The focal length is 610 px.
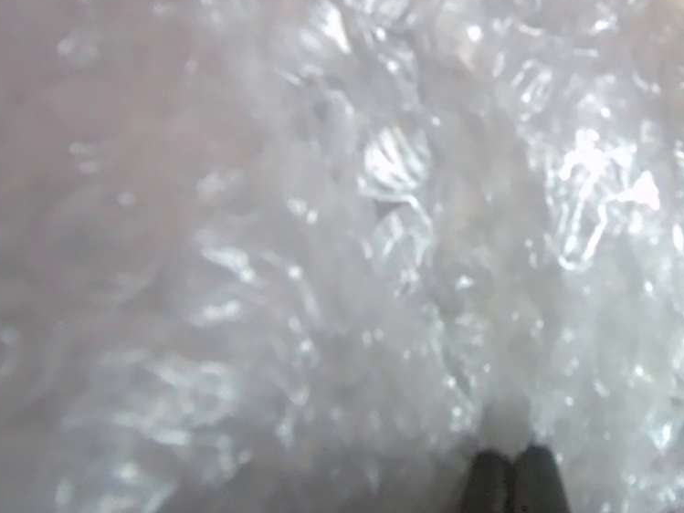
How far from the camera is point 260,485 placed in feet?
0.32

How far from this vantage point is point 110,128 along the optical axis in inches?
3.19

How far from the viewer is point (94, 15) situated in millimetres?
82

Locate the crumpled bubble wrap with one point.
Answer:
(285, 163)

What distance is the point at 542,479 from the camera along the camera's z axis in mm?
87

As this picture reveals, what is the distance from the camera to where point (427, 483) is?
0.10 m
